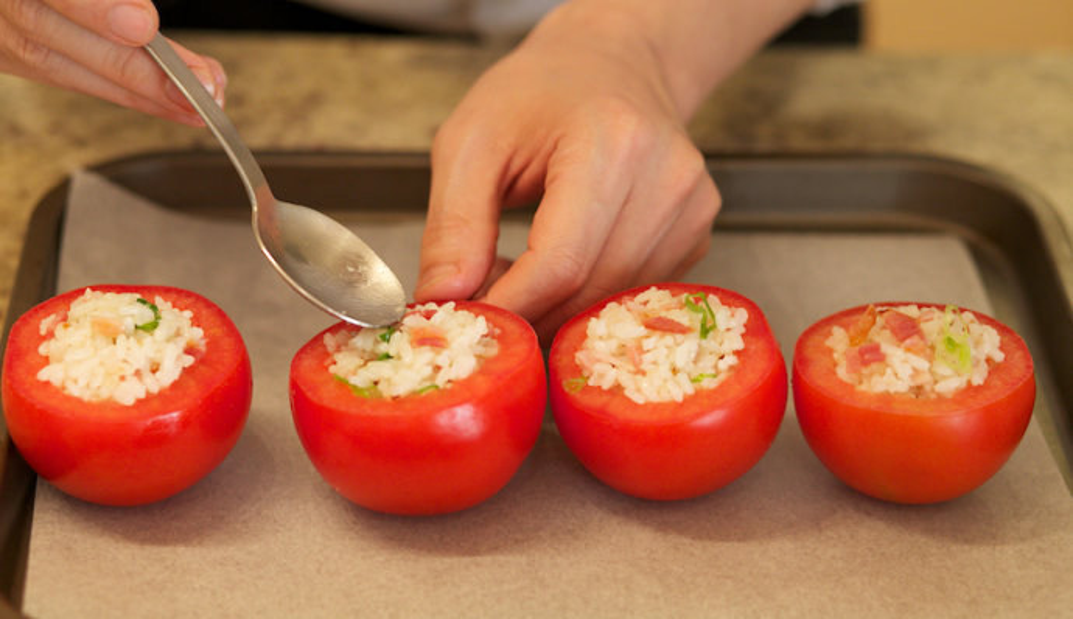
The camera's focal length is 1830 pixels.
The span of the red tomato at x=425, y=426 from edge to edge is 3 inches.
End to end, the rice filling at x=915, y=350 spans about 2 inches.
